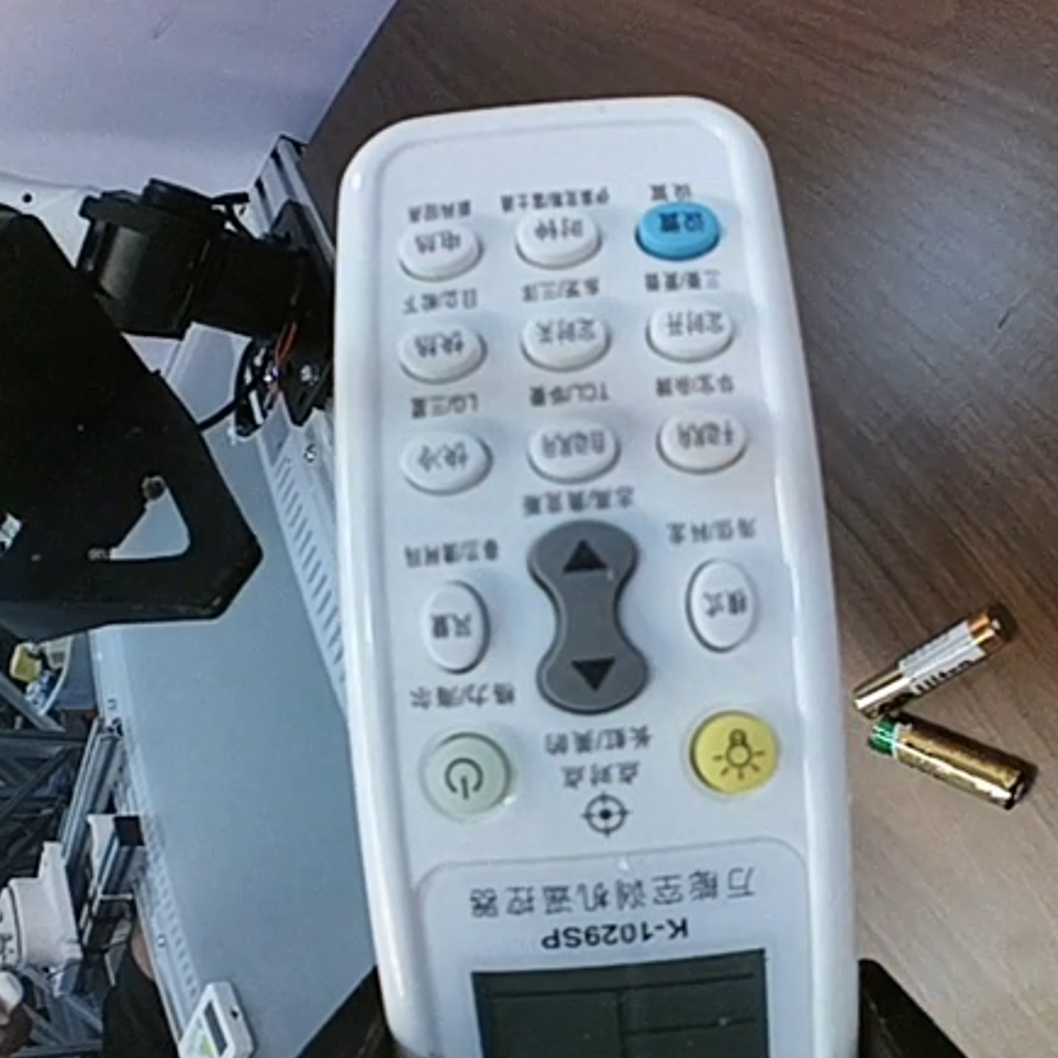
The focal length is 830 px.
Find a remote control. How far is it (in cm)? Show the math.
Pixel: (591, 620)
Edges: (347, 645), (834, 623)
Size in the image = √((834 − 347)² + (645 − 623)²) = 487 px
Real size ≈ 4.7 cm
Depth = focal length × real size ÷ size in the image = 830 × 4.7 ÷ 487 = 8.0 cm
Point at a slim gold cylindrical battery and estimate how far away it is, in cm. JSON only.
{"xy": [922, 744], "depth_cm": 20.1}
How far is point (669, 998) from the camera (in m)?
0.07
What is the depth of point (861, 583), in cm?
22.5
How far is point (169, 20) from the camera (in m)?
0.46
